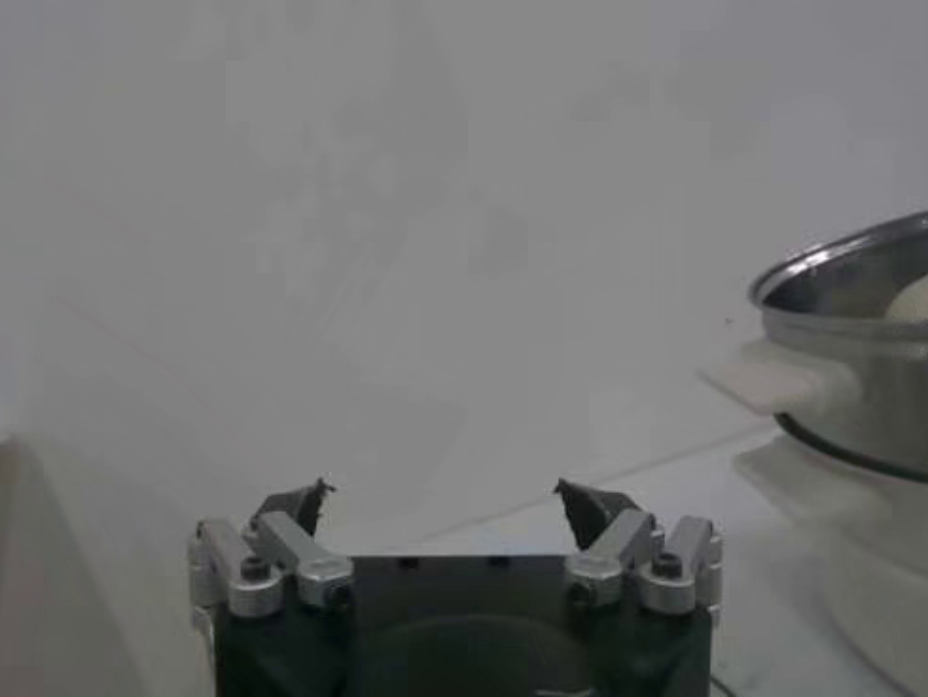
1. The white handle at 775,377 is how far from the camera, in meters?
0.307 m
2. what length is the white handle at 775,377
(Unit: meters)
0.060 m
